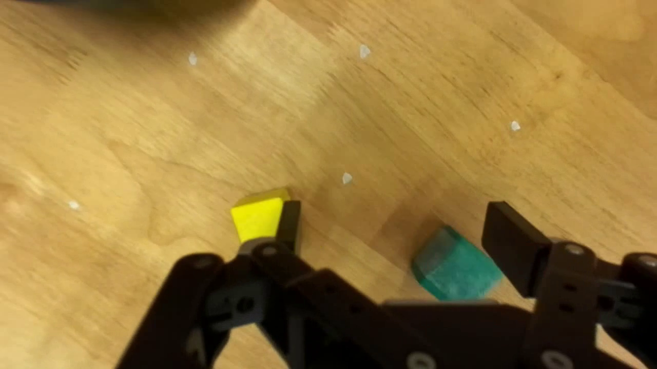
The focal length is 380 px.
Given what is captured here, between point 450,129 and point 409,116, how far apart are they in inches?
0.97

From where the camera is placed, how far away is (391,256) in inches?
8.87

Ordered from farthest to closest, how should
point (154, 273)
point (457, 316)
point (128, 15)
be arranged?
point (154, 273)
point (128, 15)
point (457, 316)

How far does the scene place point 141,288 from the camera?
225 mm

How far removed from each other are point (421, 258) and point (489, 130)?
0.271ft

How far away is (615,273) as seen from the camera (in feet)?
0.377

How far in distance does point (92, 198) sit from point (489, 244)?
21.1 cm

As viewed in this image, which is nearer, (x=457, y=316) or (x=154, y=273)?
(x=457, y=316)

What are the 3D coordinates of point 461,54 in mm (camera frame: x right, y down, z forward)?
(72, -73, 207)

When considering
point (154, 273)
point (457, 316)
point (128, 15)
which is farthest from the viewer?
point (154, 273)

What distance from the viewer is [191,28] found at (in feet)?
0.662

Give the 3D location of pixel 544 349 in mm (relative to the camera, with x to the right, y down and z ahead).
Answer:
(40, 31, 71)

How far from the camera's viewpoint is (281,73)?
0.207 metres

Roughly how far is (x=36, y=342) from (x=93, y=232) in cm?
8.0

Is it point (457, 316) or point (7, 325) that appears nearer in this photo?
point (457, 316)

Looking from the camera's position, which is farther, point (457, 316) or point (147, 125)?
point (147, 125)

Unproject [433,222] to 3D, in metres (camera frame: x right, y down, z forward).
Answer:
(0.061, 0.021, 0.222)

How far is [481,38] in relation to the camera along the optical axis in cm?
20.6

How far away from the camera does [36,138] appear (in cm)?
20.9

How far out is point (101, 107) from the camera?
0.207 m

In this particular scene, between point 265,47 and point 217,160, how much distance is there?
0.068 m

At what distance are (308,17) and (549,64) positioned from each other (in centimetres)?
13.6

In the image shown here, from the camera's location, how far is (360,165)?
216mm
